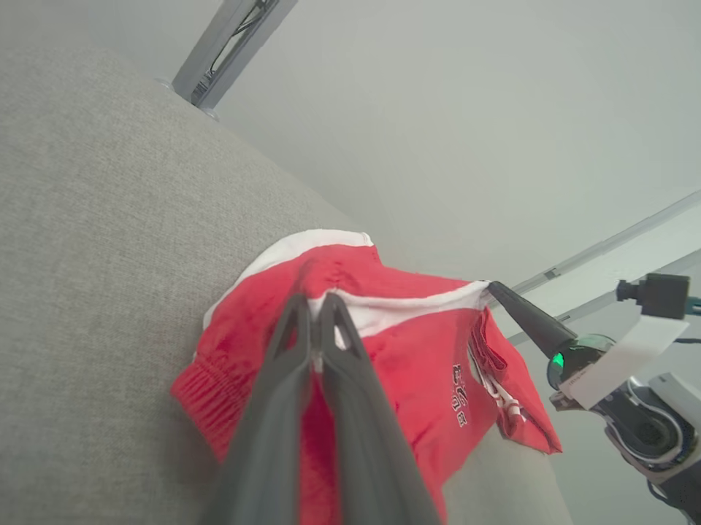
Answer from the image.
the point at (473, 214) camera depth	34 inches
camera range to the point at (526, 98)	26 inches
camera-to-point at (195, 464) distance	5 inches
the point at (623, 141) distance to camera	31 inches
far object the point at (334, 133) vs the point at (123, 305)	the point at (334, 133)
estimated depth of the point at (410, 53)	23 inches
